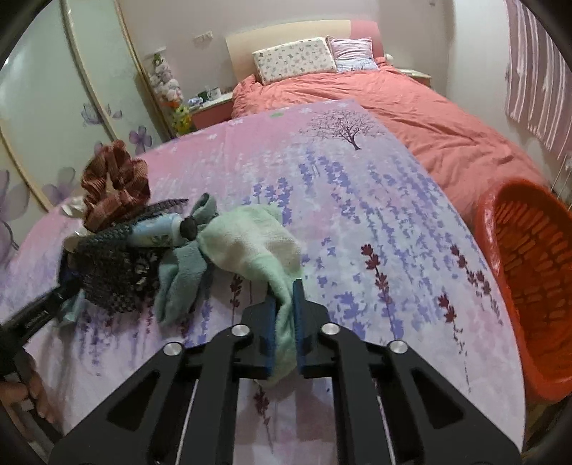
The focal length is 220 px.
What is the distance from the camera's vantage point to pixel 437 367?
8.2cm

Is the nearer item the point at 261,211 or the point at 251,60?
the point at 261,211

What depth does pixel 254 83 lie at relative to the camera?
4.899 feet

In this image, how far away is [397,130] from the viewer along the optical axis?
2.396ft

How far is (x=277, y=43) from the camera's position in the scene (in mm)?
1396

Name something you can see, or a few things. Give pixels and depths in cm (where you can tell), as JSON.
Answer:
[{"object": "plaid cloth", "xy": [114, 186], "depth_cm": 16.4}, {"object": "light green towel", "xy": [257, 247], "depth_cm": 11.5}, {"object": "mesh cloth", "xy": [111, 272]}, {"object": "black cap", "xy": [189, 228], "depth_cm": 14.0}, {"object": "orange basket", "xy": [529, 286]}, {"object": "teal cloth", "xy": [182, 272], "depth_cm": 12.5}]

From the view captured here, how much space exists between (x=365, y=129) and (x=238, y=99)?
4.707 ft

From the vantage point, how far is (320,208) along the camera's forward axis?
17.2 cm

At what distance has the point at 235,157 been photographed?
254 mm

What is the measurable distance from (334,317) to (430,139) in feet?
2.811

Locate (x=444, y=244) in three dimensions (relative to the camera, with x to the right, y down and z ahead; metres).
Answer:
(0.113, 0.008, 0.128)

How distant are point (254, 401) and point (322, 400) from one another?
0.036 meters

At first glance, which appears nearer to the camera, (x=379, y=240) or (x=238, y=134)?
(x=379, y=240)

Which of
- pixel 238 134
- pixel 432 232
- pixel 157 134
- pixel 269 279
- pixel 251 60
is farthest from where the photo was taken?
pixel 157 134

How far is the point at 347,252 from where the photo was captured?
0.142m

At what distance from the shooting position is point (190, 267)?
12.9 cm

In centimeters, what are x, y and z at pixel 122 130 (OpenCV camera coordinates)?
(-122.2, -76.8, 119.0)

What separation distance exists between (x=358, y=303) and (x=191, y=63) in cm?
228.0
